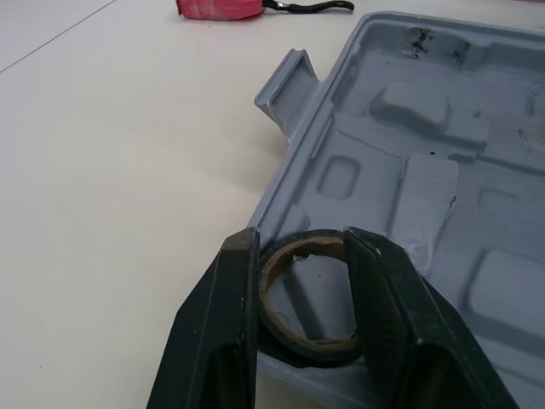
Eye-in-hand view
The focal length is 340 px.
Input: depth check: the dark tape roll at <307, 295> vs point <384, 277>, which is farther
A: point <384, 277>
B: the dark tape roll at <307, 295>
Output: B
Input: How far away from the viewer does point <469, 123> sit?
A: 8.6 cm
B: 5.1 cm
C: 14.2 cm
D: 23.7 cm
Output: C
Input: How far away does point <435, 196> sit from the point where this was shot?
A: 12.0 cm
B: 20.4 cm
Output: A
